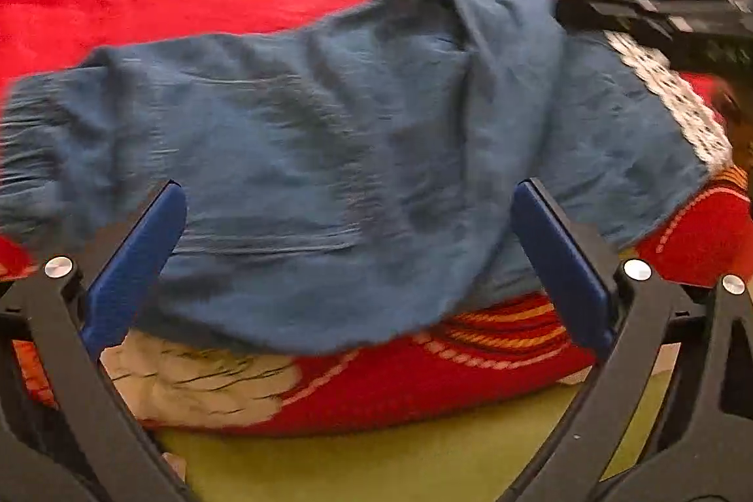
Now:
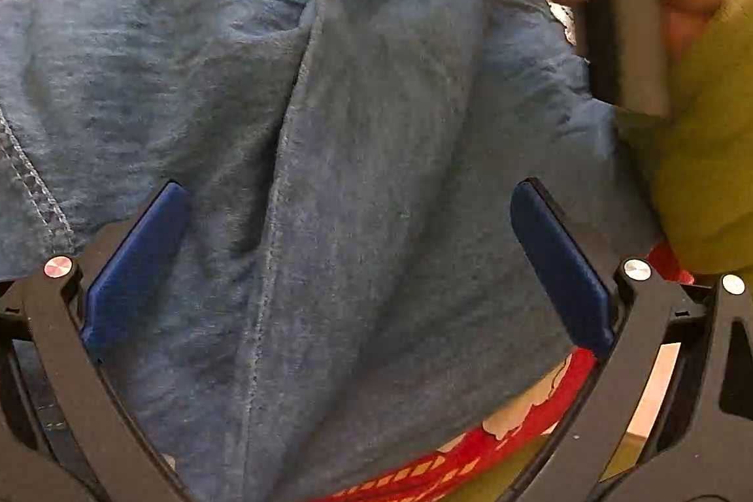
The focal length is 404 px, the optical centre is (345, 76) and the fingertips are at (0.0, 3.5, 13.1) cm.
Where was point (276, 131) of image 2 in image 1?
[458, 121]
